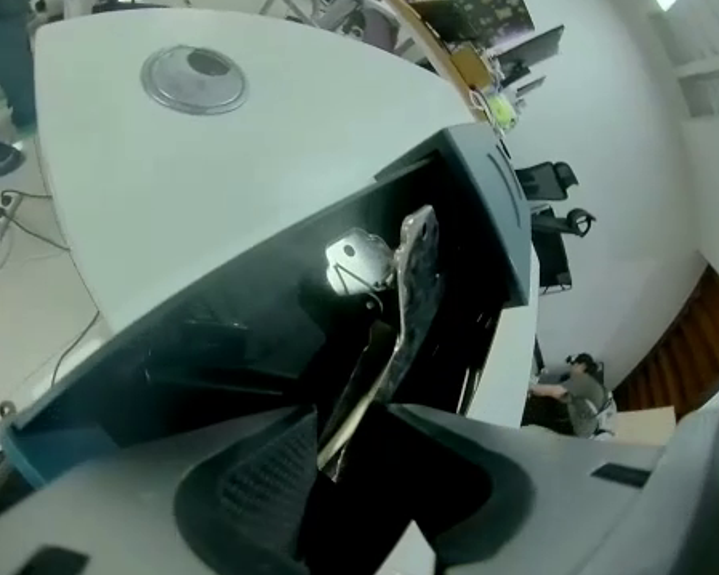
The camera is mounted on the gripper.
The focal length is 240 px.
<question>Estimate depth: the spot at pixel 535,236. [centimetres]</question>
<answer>295.2cm</answer>
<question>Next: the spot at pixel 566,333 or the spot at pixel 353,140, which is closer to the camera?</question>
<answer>The spot at pixel 353,140</answer>
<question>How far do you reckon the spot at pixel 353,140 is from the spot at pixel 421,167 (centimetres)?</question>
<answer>9.2cm</answer>
